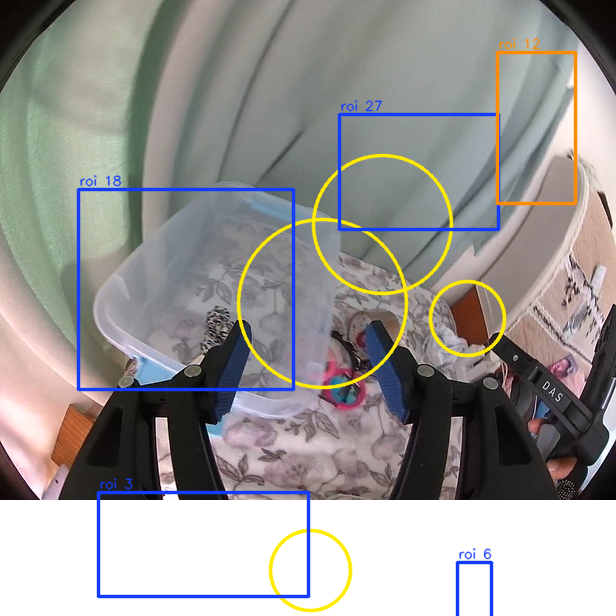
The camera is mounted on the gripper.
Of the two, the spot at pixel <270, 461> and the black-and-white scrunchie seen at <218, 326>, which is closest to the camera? The spot at pixel <270, 461>.
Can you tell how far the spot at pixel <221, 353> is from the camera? 9 cm.
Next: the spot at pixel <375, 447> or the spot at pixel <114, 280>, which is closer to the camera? The spot at pixel <114, 280>.
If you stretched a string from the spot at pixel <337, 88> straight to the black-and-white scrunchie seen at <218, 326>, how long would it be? 42 cm.
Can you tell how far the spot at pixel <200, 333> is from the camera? 32 cm.
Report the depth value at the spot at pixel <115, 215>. 26 cm.
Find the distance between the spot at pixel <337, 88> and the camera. 31 cm.
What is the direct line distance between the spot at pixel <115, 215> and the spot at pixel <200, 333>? 22 cm.
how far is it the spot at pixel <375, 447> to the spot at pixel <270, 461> 16 cm.
